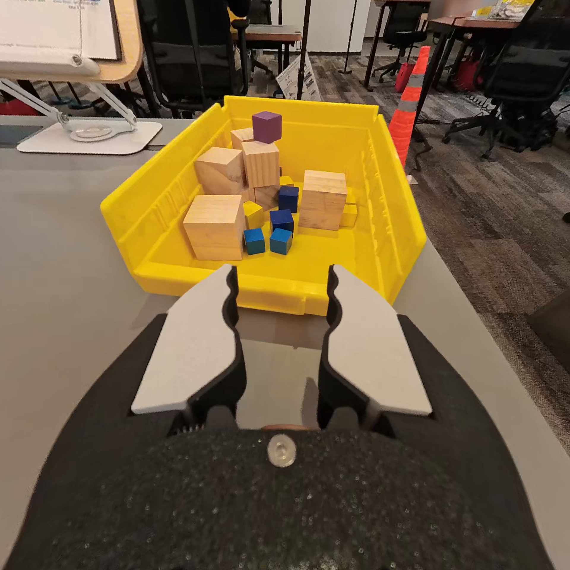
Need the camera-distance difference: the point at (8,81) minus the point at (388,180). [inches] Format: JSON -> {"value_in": 6.5}
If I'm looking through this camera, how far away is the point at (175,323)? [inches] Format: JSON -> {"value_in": 3.4}
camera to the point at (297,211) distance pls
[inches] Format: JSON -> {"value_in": 12.9}
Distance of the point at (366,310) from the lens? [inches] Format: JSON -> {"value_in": 3.7}
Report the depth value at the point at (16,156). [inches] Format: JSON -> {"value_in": 16.7}
